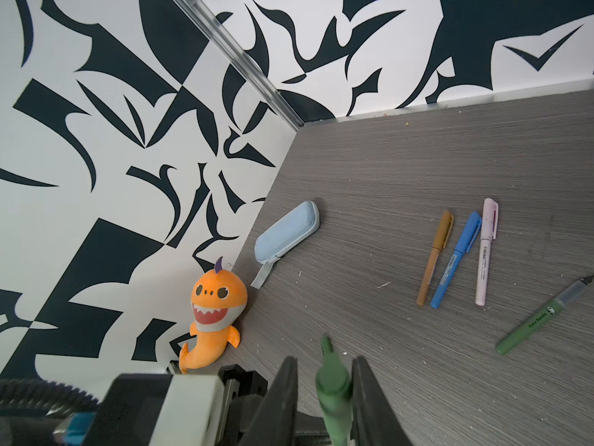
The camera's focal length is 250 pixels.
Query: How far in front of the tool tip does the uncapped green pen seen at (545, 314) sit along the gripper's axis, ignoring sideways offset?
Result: The approach depth from the fingertips to the uncapped green pen seen at (545, 314) is about 14.2 centimetres.
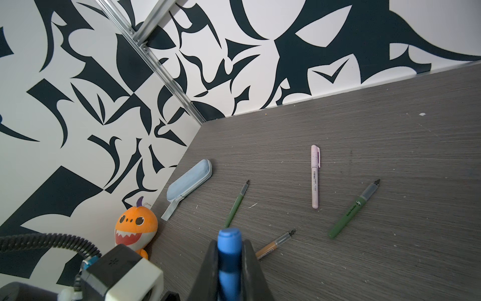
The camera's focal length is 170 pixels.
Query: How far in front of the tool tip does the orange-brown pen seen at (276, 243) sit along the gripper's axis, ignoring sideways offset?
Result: The approach depth from the fingertips to the orange-brown pen seen at (276, 243) is about 14.5 centimetres.
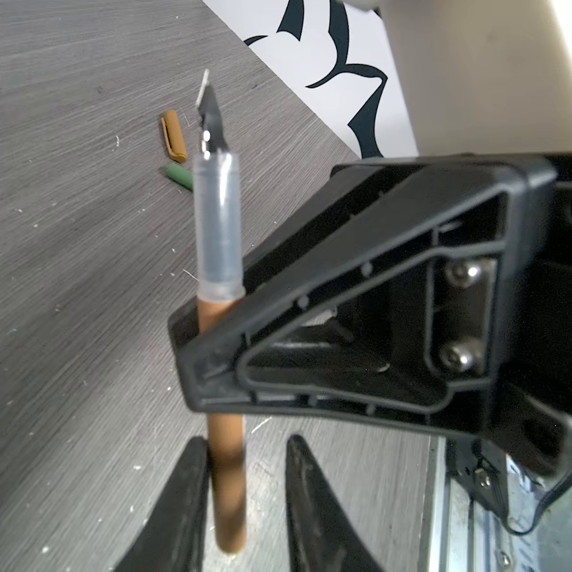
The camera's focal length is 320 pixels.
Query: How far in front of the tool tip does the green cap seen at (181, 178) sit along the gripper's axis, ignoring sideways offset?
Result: The approach depth from the fingertips to the green cap seen at (181, 178) is about 24.4 centimetres.
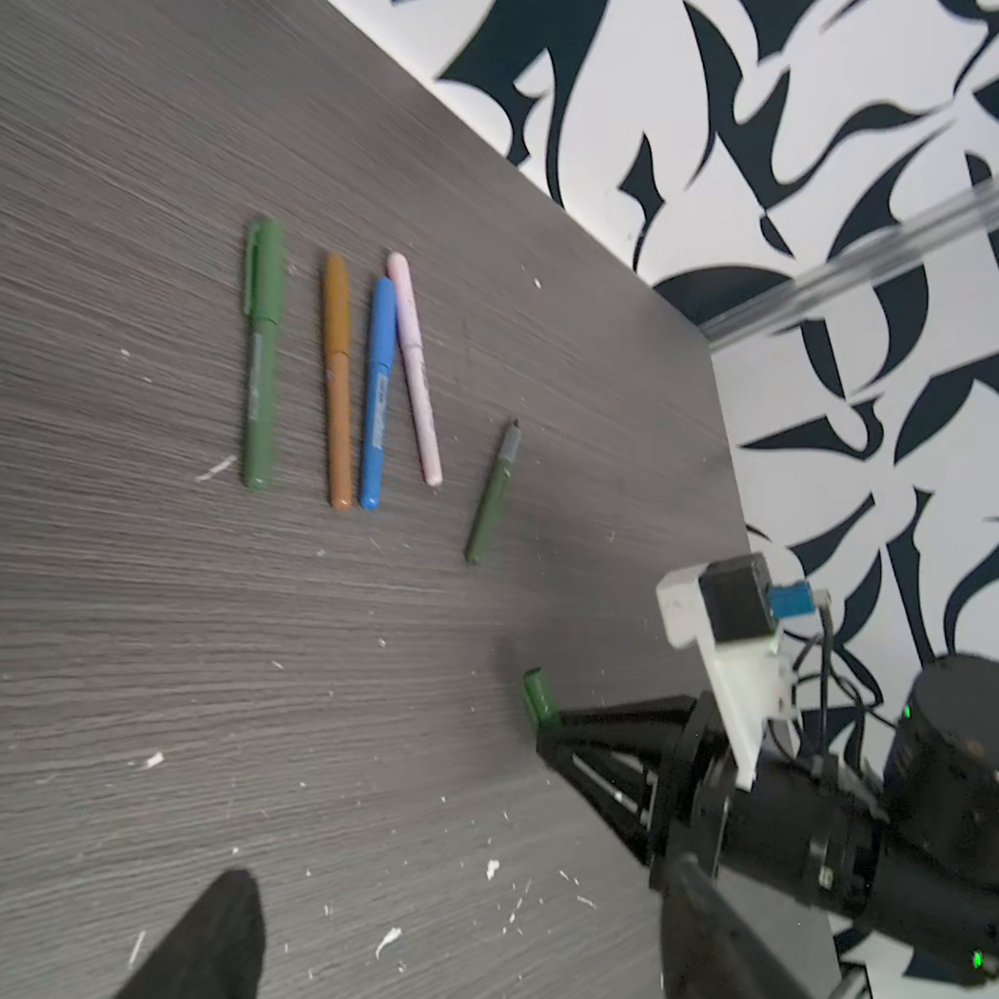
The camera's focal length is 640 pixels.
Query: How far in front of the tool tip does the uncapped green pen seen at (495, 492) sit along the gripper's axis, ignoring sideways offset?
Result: The approach depth from the fingertips to the uncapped green pen seen at (495, 492) is about 33.3 centimetres.
